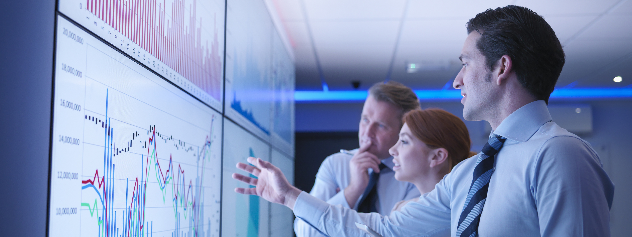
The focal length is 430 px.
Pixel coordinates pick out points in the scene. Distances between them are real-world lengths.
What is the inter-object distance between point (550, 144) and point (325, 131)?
195 inches

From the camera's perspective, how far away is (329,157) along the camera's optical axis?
2287mm

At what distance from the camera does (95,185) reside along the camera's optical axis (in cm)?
83

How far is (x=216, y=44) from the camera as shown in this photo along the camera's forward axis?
5.35 ft

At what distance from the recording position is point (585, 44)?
350cm

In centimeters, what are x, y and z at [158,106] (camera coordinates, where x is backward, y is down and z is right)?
(-114, -3, -42)

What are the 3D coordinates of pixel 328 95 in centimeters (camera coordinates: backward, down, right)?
(-577, -31, 17)

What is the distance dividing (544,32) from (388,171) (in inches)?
43.8

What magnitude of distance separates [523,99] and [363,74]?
357 centimetres

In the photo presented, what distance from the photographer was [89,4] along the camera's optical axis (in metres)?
0.83

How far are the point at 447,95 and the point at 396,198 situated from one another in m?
3.92

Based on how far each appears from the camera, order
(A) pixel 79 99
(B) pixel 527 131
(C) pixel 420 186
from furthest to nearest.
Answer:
(C) pixel 420 186, (B) pixel 527 131, (A) pixel 79 99

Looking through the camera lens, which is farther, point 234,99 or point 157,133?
point 234,99

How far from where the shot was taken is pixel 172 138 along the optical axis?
1.23 metres

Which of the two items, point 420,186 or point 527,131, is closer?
point 527,131

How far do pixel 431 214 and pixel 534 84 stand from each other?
0.51 metres

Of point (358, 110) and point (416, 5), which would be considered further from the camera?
point (358, 110)

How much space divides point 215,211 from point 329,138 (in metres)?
4.37

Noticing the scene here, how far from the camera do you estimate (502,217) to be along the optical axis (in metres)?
1.01

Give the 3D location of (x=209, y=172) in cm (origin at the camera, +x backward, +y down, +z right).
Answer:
(-154, 19, -38)

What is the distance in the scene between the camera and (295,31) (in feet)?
11.2

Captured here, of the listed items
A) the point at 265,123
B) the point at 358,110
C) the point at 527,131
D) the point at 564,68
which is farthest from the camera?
the point at 358,110

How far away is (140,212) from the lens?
40.8 inches
